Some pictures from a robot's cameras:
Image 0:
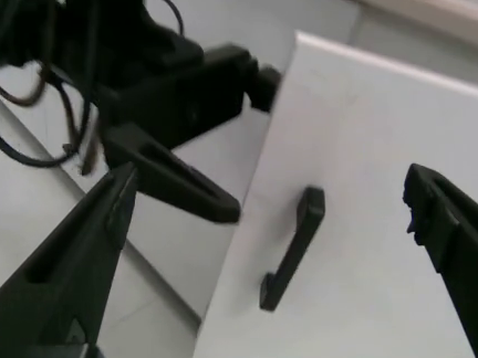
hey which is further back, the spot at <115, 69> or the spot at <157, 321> Depth comparison of the spot at <115, 69> and the spot at <157, 321>: the farther is the spot at <157, 321>.
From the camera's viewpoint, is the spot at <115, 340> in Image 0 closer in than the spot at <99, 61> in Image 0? no
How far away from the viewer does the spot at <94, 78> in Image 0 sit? The spot at <94, 78> in Image 0 sits 19.8 cm from the camera.
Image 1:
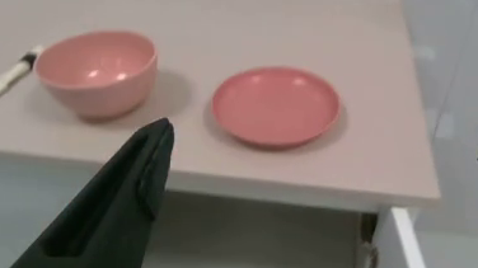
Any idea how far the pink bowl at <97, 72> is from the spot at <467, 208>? The pink bowl at <97, 72> and the spot at <467, 208> are 117.8 cm apart.
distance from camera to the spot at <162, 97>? From the viewpoint of this photo, the spot at <162, 97> is 60.3 cm away.
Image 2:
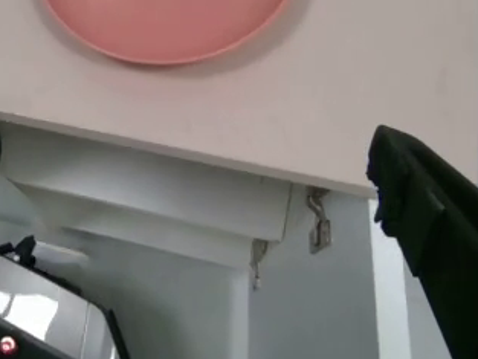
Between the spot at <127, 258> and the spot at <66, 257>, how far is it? Measured point to point, the spot at <66, 257> and the spot at <127, 258> are 12.9 cm apart.
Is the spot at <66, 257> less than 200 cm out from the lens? yes
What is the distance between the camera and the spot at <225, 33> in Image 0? The spot at <225, 33> in Image 0 lies at roughly 49.2 cm from the camera.
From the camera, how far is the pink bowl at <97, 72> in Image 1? The estimated depth of the pink bowl at <97, 72> in Image 1 from the camera is 61.7 cm.
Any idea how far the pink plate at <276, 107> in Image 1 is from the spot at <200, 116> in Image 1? As the crow flies, the pink plate at <276, 107> in Image 1 to the spot at <200, 116> in Image 1 is 10.4 cm.
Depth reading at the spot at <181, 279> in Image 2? The spot at <181, 279> in Image 2 lies at roughly 100.8 cm from the camera.
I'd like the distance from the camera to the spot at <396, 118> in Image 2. In camera coordinates, the spot at <396, 118> in Image 2 has a depth of 30.6 cm.
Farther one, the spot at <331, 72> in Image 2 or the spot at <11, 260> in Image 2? When the spot at <331, 72> in Image 2 and the spot at <11, 260> in Image 2 are compared by camera distance, the farther is the spot at <11, 260> in Image 2.
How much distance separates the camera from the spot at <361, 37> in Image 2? The estimated depth of the spot at <361, 37> in Image 2 from the camera is 32.1 cm.
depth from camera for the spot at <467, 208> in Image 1 The spot at <467, 208> in Image 1 lies at roughly 125.3 cm from the camera.
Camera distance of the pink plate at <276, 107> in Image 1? The depth of the pink plate at <276, 107> in Image 1 is 57.5 cm.
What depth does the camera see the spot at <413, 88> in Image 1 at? The spot at <413, 88> in Image 1 sits 58.5 cm from the camera.
